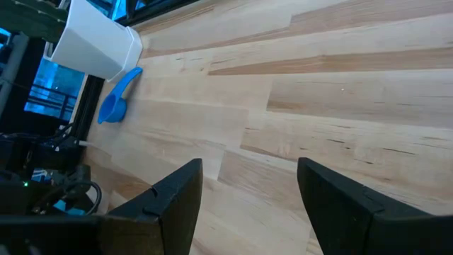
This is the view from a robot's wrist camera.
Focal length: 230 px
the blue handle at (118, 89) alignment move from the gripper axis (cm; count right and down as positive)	[-23.7, 3.3]
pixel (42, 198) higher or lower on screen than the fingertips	lower
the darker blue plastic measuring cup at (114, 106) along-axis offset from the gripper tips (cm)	34.5
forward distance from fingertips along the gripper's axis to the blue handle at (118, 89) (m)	0.367
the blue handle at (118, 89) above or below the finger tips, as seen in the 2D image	above
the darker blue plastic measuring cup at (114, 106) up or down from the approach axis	down
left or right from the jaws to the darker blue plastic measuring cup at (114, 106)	left
